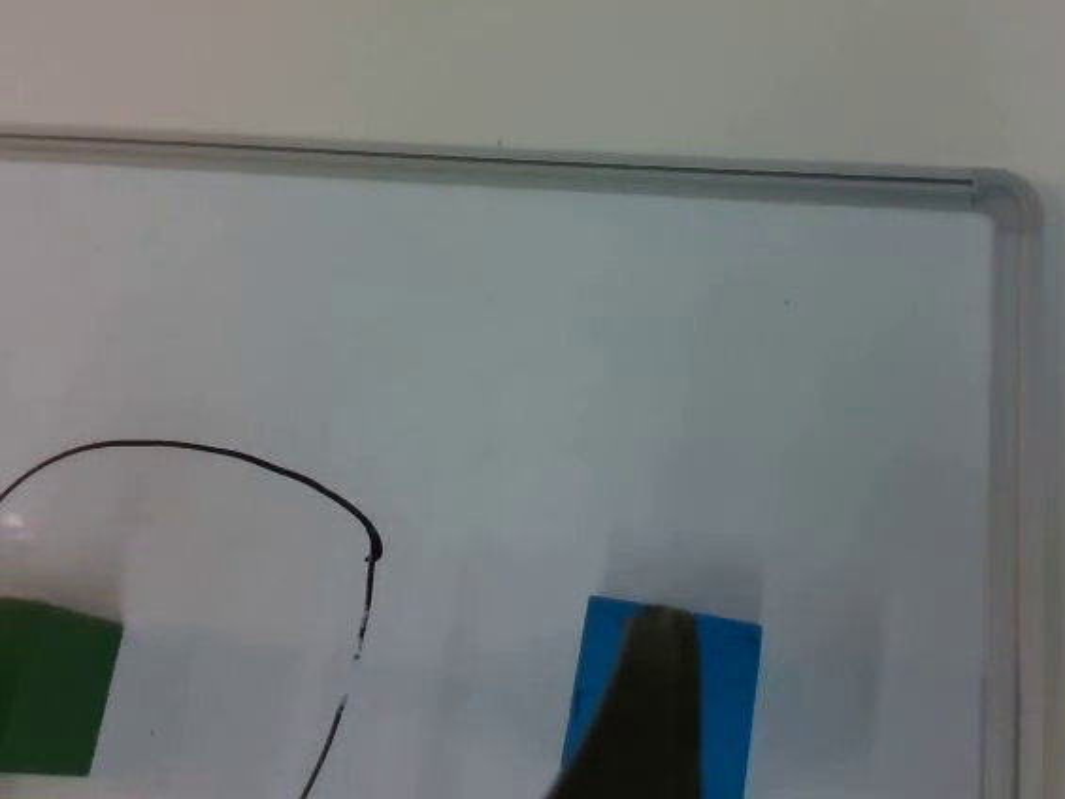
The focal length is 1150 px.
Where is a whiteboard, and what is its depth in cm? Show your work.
Position in the image: (702, 404)
Edges: (38, 480), (988, 480)
Size in pixels = 988 - 38 = 950 px
True size ≈ 33.4 cm
Depth = focal length × true size / size in pixels = 1150 × 33.4 / 950 = 40.4 cm
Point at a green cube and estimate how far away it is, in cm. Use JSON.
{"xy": [57, 652], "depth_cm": 35.1}
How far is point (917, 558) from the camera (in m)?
0.375
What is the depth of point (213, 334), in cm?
43.4
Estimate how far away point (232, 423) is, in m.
0.419
